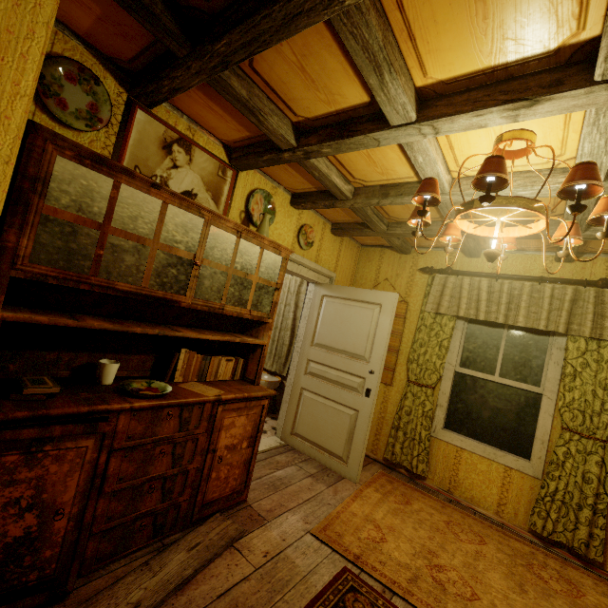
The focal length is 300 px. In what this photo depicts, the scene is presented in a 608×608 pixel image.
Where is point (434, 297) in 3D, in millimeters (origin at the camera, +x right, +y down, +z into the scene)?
(1618, -76, 3766)

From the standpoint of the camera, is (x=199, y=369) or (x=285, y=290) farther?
(x=285, y=290)

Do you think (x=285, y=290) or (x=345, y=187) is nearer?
(x=345, y=187)

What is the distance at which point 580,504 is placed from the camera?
2754 mm

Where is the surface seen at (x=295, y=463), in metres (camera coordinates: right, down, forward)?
(-0.09, 1.81, 3.46)

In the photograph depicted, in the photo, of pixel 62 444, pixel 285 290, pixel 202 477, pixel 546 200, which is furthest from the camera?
pixel 285 290

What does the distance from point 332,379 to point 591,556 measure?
2705mm

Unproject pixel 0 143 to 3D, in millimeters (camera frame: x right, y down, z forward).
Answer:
(-1192, -629, 1194)

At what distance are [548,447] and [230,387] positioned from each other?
3.18 metres

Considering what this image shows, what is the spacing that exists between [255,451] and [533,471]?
279 cm

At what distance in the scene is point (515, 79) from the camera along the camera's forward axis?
139 centimetres

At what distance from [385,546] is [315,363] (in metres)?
1.90

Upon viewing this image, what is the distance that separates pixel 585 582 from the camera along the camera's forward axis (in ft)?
8.25

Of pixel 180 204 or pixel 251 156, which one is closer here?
pixel 180 204

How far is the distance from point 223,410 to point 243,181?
1996mm

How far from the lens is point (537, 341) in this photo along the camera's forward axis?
10.8 ft

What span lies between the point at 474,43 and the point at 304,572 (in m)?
3.05

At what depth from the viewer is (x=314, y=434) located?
363cm

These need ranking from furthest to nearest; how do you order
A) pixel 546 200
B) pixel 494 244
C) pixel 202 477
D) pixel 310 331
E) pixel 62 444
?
pixel 310 331
pixel 546 200
pixel 202 477
pixel 494 244
pixel 62 444

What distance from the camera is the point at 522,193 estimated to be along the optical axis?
6.86 ft

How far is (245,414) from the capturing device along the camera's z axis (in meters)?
2.43

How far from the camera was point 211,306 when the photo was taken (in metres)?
2.19

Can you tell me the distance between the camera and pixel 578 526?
8.98 ft
